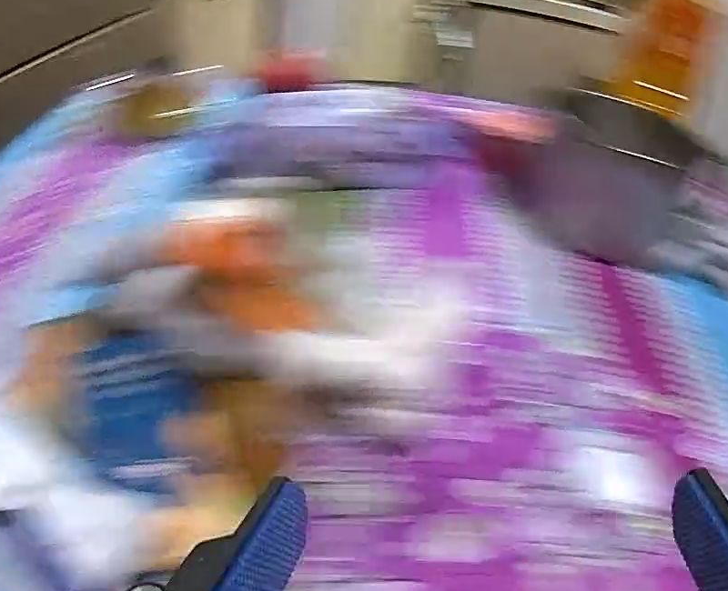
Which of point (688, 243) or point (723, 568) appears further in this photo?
point (688, 243)

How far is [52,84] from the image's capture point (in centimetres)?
74.3

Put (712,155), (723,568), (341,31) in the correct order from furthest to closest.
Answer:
(341,31) → (712,155) → (723,568)

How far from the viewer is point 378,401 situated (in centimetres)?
22.1

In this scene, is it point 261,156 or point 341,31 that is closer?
point 261,156

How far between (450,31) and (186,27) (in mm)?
793

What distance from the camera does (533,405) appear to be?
0.827 feet

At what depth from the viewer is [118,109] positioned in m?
0.475

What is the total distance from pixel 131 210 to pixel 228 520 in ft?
0.880

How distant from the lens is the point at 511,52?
1.429 metres

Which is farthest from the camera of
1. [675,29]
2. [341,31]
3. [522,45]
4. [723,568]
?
[341,31]

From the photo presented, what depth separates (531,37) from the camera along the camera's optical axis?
139.7 centimetres

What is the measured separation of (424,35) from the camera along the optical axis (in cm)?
180.3

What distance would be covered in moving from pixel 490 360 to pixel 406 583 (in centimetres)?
12.8

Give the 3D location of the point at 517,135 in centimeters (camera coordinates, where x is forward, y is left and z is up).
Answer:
(42.3, -11.8, 13.1)

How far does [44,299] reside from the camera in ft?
0.966

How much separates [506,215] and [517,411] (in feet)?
0.624

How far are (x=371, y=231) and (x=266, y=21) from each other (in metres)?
2.778

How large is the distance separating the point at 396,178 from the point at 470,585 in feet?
0.997

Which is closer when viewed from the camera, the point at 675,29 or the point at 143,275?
the point at 143,275

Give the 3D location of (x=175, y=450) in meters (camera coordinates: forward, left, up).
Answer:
(0.195, 0.073, -0.055)

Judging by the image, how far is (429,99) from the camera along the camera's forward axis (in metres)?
0.609

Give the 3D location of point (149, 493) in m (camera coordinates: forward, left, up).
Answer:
(0.183, 0.081, -0.068)
